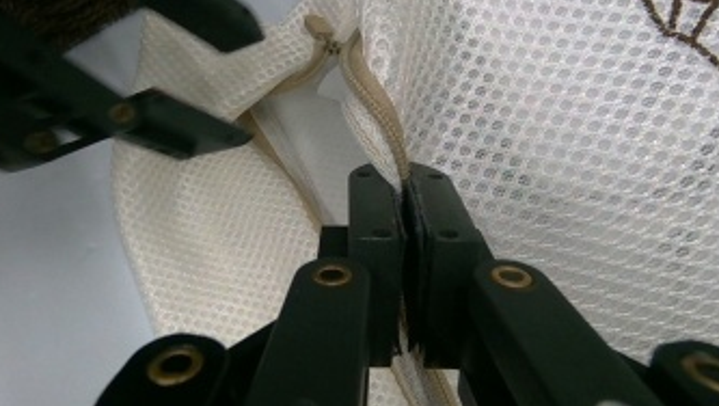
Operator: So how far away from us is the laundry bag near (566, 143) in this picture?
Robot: 0.143 meters.
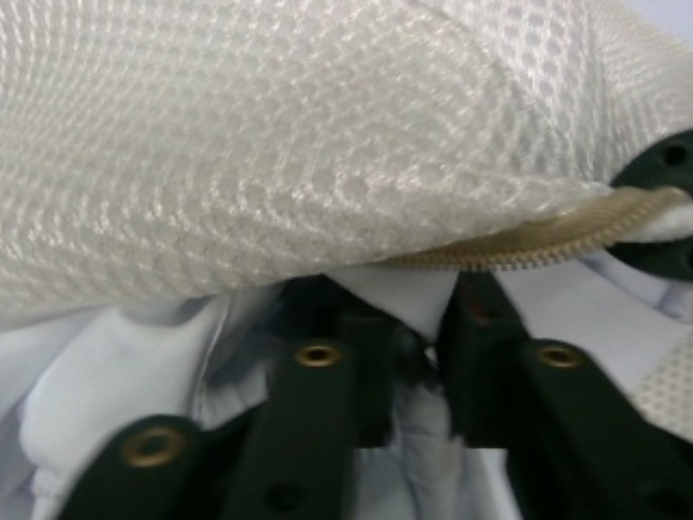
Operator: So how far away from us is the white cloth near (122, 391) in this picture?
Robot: 0.090 meters.
